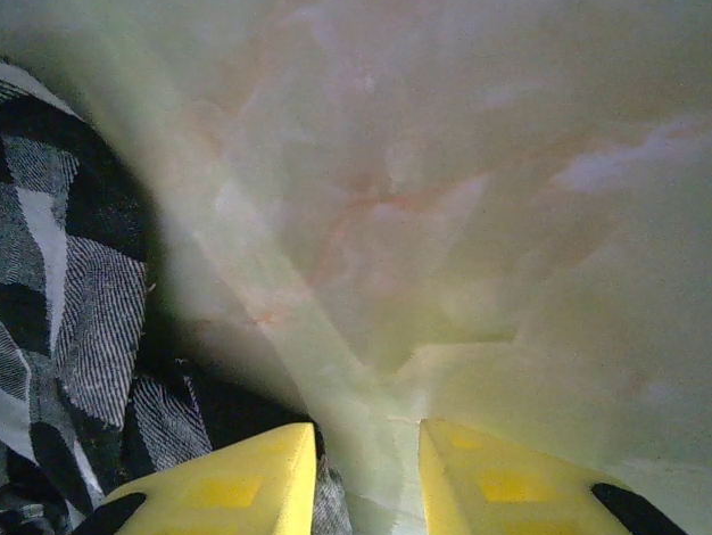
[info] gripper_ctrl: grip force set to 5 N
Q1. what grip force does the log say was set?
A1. 5 N

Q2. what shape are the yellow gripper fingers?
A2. tapered, like wedges

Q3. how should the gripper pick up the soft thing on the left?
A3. pinch a raised fold and lift gently

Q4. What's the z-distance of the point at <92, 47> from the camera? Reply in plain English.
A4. Its depth is about 3.5 inches.

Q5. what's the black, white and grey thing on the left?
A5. it's a crumpled piece of checked cloth.

